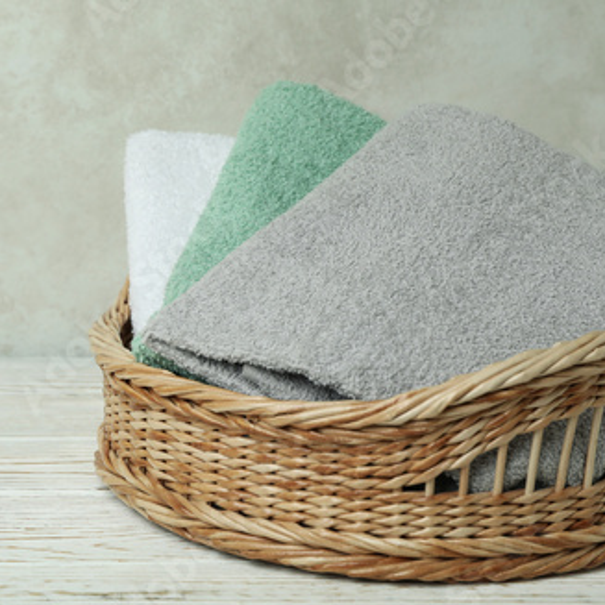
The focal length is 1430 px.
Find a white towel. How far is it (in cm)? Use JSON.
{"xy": [165, 206], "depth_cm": 98.5}
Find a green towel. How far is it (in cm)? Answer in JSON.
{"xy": [267, 178], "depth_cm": 94.8}
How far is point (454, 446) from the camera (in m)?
0.784
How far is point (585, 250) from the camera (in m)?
0.853
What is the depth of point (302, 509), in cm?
81.3
